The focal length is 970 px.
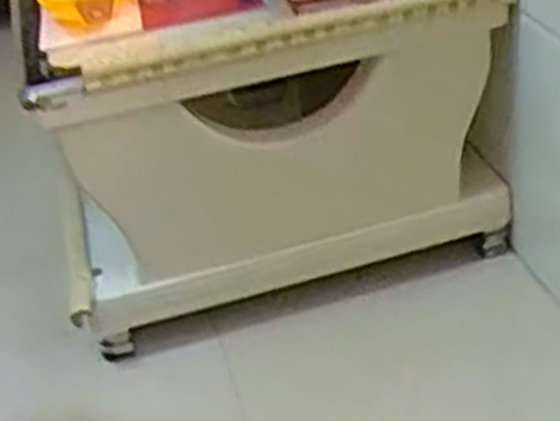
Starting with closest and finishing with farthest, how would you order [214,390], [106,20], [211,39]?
[211,39] → [106,20] → [214,390]

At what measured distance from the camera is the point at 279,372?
4.699 ft

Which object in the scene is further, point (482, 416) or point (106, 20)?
point (482, 416)

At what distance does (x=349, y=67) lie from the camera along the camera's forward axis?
4.276ft

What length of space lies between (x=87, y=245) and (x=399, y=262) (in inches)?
18.26

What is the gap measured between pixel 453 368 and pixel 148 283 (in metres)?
0.47

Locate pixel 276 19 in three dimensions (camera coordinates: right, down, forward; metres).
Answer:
(-0.004, -0.234, 1.190)

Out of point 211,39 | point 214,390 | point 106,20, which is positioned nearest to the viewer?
point 211,39

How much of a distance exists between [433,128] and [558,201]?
0.20 m

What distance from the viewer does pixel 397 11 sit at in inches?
47.98

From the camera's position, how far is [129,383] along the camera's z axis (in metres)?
1.37

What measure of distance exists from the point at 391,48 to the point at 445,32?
74 mm

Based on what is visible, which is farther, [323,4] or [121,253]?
[121,253]

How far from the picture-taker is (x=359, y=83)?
129.3 cm

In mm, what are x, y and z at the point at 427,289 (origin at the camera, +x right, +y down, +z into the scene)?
(224, 120, 1463)

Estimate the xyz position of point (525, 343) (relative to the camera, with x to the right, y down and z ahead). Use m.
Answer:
(0.365, 0.198, 1.425)

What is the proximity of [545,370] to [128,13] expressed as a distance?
2.564 ft

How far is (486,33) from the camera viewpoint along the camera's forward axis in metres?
1.28

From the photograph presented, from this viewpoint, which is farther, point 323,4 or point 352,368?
point 352,368

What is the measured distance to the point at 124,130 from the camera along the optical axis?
126.1cm

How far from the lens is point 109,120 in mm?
1238

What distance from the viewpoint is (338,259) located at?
1.43 m

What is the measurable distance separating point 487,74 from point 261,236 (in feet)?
1.30
